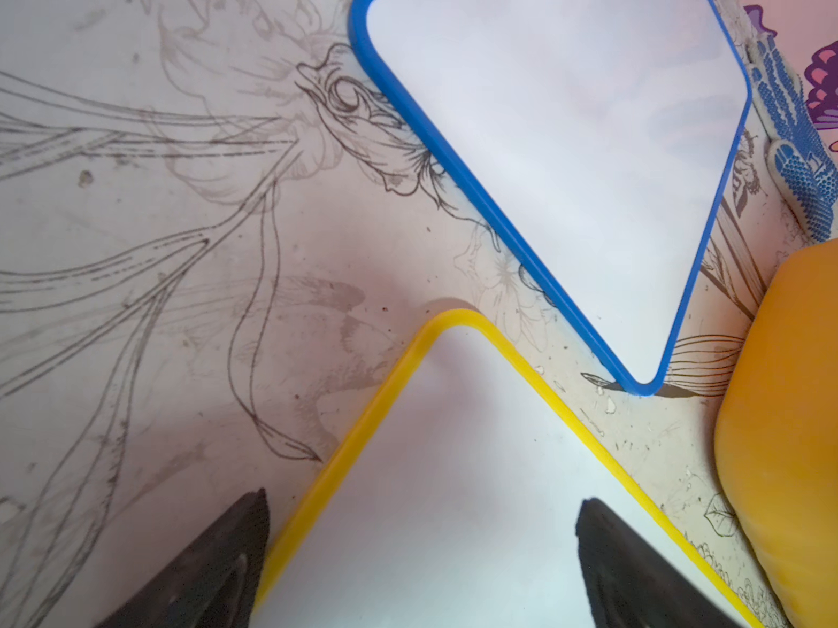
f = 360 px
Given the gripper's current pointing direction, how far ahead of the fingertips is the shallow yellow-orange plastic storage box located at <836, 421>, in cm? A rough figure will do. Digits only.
6
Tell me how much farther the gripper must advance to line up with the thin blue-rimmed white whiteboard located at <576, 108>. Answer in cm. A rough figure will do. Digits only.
14
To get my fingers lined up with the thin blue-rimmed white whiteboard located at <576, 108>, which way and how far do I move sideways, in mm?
right: 76
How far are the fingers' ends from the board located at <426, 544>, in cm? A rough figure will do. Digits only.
3
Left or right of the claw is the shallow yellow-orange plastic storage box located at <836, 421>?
right
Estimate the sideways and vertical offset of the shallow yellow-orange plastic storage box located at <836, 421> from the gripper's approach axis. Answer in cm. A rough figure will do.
right: 18 and down: 2
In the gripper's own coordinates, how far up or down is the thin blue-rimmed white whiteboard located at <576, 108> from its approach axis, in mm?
up: 93
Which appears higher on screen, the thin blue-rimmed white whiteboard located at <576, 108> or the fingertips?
the thin blue-rimmed white whiteboard located at <576, 108>
